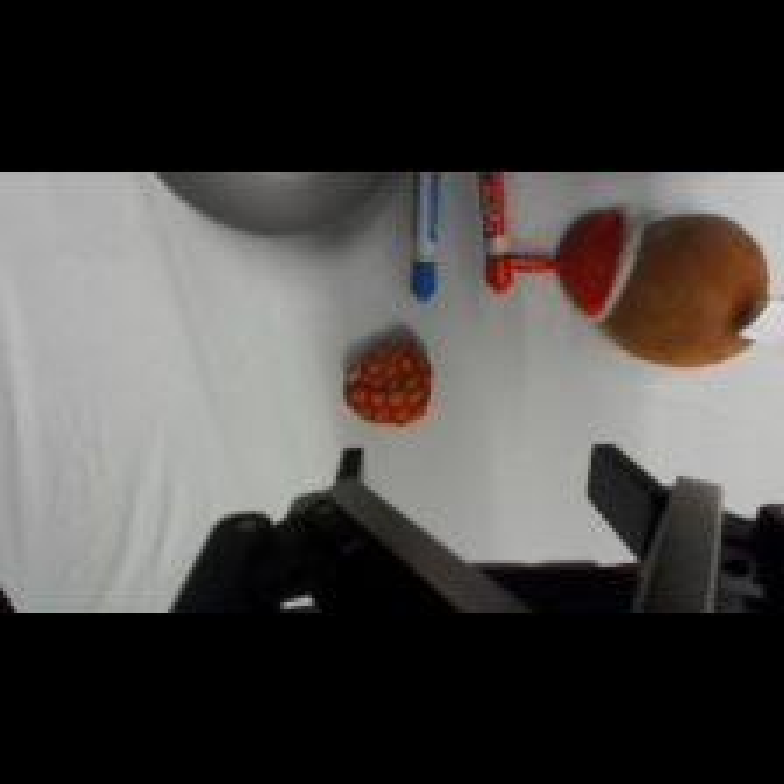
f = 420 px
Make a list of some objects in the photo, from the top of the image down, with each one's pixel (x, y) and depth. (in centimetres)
blue marker: [425, 194]; 30.0 cm
gray metal bowl: [253, 201]; 29.5 cm
red marker: [502, 264]; 31.8 cm
brown plush toy: [680, 292]; 26.5 cm
orange patterned ball: [390, 383]; 31.7 cm

